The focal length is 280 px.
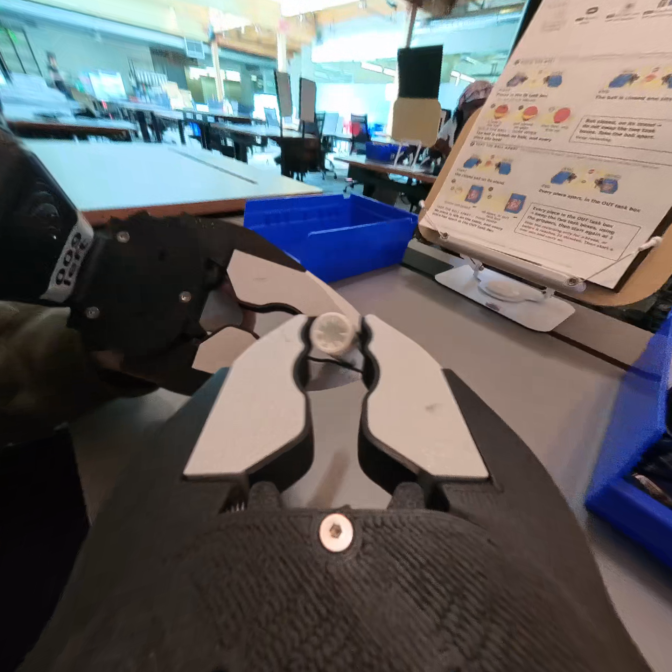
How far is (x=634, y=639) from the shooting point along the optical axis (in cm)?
17.9

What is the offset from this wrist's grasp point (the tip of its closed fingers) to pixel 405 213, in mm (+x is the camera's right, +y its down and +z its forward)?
(145, -248, 444)

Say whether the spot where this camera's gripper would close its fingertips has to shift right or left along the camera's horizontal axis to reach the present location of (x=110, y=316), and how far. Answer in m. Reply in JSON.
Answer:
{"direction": "left", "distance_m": 0.110}

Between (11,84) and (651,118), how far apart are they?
6.32 meters

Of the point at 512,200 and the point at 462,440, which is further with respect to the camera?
the point at 512,200

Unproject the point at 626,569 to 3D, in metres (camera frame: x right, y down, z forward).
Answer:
(0.215, 0.172, 0.208)

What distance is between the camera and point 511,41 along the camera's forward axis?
183.37 inches

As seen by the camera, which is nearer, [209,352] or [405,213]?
[209,352]

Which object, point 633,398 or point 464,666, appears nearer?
point 464,666

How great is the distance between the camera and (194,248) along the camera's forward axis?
145mm

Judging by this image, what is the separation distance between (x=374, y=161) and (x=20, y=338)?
2.47m

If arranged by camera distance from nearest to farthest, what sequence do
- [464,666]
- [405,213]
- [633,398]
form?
1. [464,666]
2. [633,398]
3. [405,213]

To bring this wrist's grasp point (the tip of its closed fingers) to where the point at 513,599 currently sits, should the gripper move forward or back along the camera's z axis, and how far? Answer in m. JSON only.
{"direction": "back", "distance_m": 0.102}

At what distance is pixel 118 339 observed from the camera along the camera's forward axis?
5.38 inches

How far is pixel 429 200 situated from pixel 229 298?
1.503ft

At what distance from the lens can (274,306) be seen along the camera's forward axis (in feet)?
0.51

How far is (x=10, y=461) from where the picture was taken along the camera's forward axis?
0.780 feet

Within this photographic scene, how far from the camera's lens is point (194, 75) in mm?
4921

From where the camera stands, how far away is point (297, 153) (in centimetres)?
323.9

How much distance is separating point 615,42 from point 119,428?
74.8 cm

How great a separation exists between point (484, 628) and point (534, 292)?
656 mm

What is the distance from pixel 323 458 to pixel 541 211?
0.45 m

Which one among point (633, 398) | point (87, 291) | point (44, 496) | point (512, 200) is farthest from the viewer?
point (512, 200)

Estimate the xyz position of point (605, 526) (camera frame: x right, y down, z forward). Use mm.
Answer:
(220, 156, 230)

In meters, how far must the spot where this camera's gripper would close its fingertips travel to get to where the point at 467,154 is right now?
0.49

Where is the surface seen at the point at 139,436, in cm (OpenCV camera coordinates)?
(-17.5, 9.0, 25.1)

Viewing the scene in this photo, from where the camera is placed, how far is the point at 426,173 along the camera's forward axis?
1.87 meters
